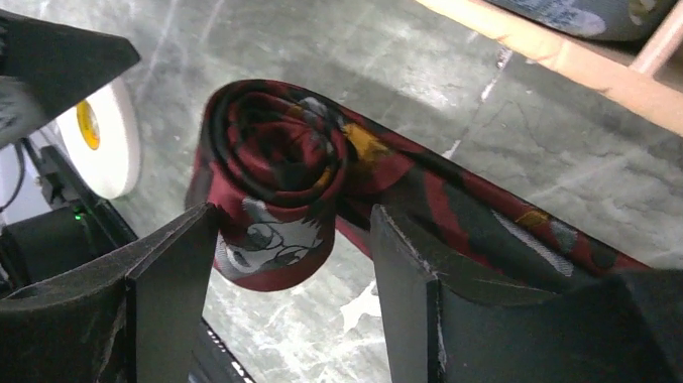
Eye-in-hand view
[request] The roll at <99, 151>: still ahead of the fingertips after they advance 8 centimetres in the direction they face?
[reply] Yes
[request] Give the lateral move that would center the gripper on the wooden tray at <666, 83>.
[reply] Right by 6.7 centimetres
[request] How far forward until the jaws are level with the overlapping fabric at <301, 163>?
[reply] ~1.1 centimetres
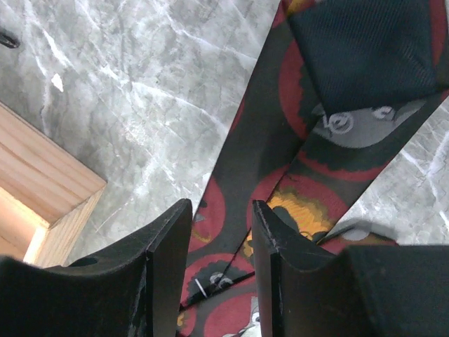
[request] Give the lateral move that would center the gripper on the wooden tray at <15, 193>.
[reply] Left by 10.5 centimetres
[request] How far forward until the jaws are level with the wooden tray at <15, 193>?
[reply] ~0.7 centimetres
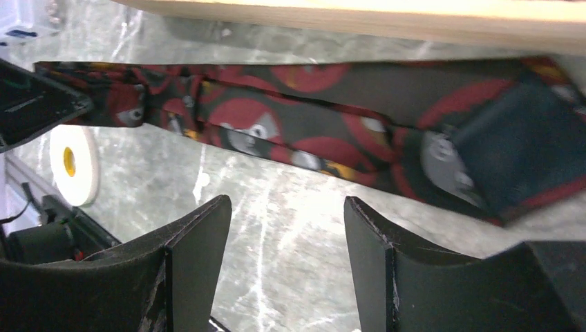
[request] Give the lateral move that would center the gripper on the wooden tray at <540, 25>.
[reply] Right by 8.9 centimetres
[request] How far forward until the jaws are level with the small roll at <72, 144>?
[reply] ~18.9 centimetres
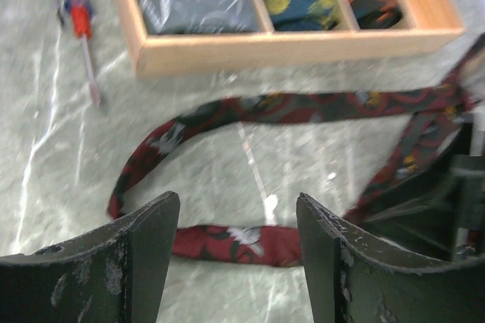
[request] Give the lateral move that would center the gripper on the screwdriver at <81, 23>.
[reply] Left by 12.5 centimetres
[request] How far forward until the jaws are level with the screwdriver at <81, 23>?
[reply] ~14.5 centimetres
